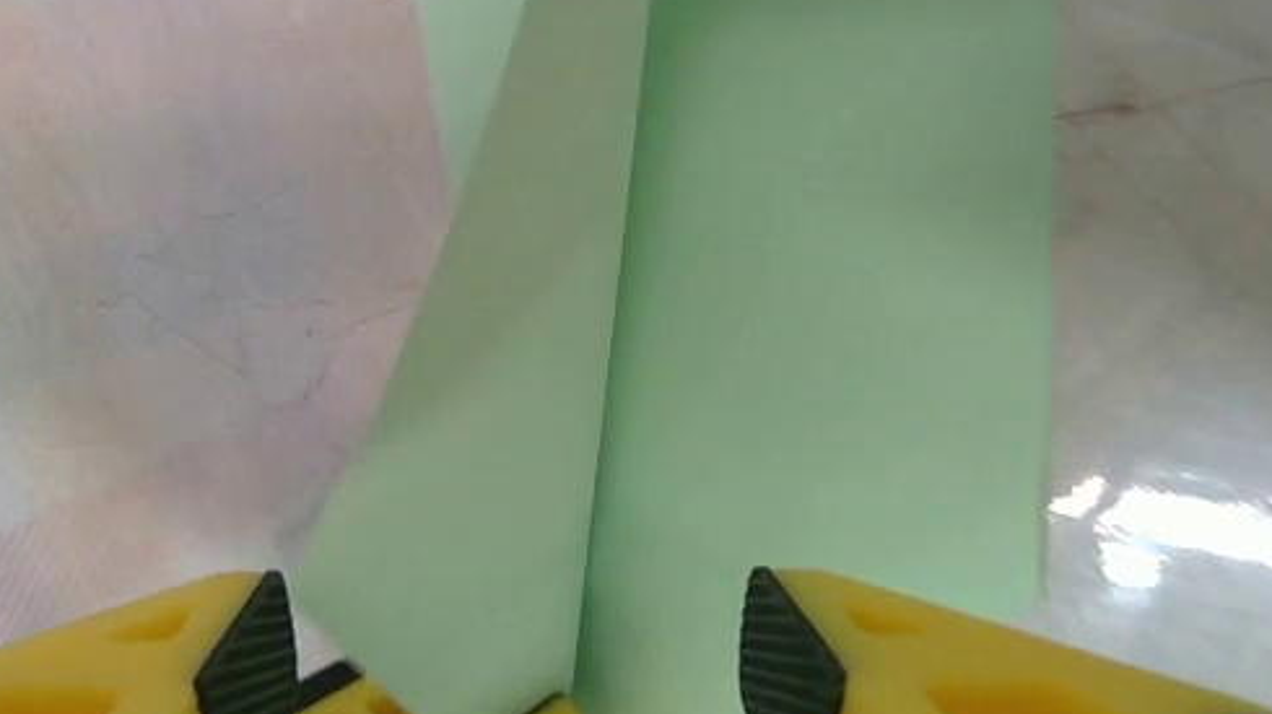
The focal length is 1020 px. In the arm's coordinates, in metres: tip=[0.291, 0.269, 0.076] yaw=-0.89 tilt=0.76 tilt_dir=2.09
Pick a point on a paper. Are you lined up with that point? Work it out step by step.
Paper: at (831, 357)
Where the gripper would land if lowered straight down: (854, 367)
Gap right in the picture ≈ -0.004 m
Gap up in the picture ≈ 0.000 m
Picture right, in the arm's axes = (cos(yaw), sin(yaw)) = (cos(-0.89), sin(-0.89)) = (0.629, -0.777)
Picture up, in the arm's axes = (-sin(yaw), cos(yaw)) = (0.777, 0.629)
Move = gap right · picture right + gap up · picture up = -0.004 · (0.629, -0.777) + 0.000 · (0.777, 0.629) = (-0.003, 0.003) m
Target = tip + move = (0.291, 0.269) + (-0.003, 0.003) = (0.288, 0.272) m
Distance to move = √((-0.003)² + 0.003²) = 0.004 m
Lined up (within 0.02 m)? 0.004 < 0.02, so yes
